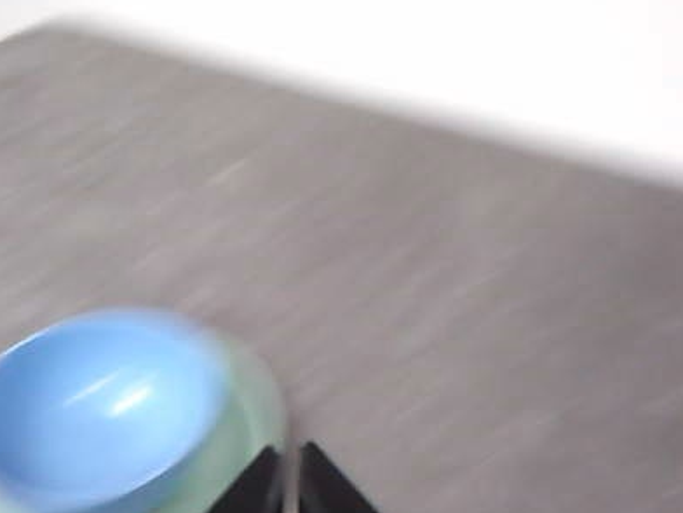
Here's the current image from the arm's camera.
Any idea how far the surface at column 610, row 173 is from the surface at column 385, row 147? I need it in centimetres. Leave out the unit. 20.3
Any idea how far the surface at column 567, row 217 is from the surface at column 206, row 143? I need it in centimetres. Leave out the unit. 34.0
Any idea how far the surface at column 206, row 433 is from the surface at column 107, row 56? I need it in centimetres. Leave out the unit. 65.8
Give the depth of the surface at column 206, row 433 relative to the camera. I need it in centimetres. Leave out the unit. 39.1
